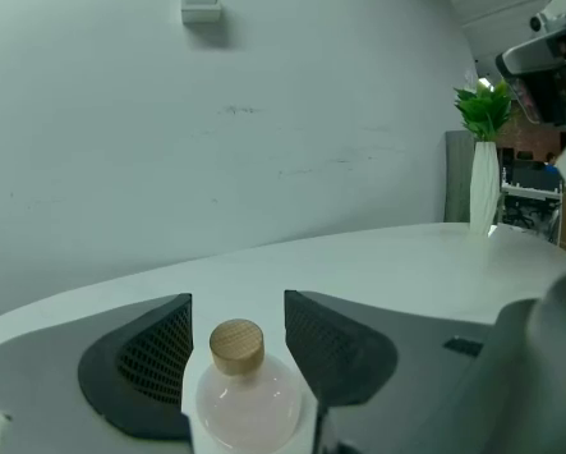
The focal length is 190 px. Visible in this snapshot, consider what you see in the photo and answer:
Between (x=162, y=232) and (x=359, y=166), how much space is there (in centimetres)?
53.3

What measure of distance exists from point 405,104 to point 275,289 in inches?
29.16

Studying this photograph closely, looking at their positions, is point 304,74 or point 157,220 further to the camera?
point 304,74

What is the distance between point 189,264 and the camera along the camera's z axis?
364 mm

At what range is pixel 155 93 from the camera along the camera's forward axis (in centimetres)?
26.8

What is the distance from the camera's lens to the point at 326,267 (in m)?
0.37

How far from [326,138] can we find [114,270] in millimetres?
595

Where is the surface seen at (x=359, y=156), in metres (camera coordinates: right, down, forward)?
(0.222, -0.191, 0.523)

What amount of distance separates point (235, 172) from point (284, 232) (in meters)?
0.19

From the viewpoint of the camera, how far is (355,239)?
1.510 feet

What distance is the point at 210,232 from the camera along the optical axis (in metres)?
0.40

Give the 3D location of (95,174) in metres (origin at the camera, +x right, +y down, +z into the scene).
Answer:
(-0.365, -0.095, 0.257)

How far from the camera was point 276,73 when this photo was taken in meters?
0.36

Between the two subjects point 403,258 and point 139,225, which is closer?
point 139,225

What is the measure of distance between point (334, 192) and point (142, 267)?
1.645ft

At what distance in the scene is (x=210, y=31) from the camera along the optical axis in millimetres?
272

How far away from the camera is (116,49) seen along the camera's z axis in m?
0.20

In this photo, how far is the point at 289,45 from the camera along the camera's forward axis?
356 millimetres

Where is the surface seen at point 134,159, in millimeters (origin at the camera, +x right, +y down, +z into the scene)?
(-284, -128, 287)

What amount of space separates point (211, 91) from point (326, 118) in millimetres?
288
